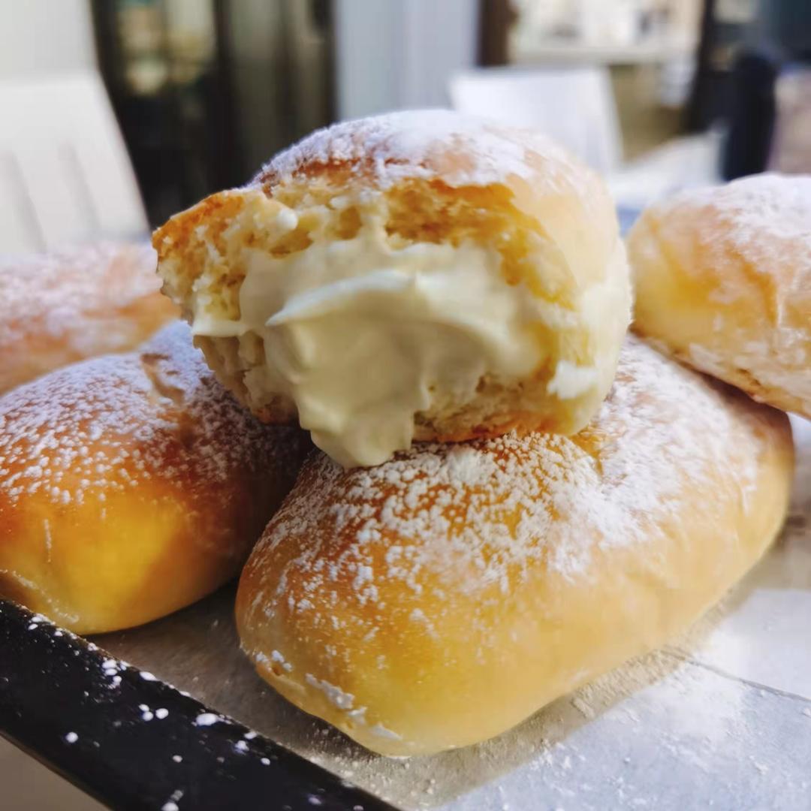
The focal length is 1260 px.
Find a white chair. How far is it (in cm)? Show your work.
Pixel: (547, 107)
Opposite edges: (452, 77), (619, 128)
Apparent size = √((619 − 452)² + (128 − 77)²) = 175 px
Real size ≈ 40.0 cm
Distance = focal length × real size ÷ apparent size = 1260 × 40.0 ÷ 175 = 288.0 cm
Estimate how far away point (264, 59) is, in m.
3.27
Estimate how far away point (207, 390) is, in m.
0.93
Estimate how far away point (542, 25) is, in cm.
378.7
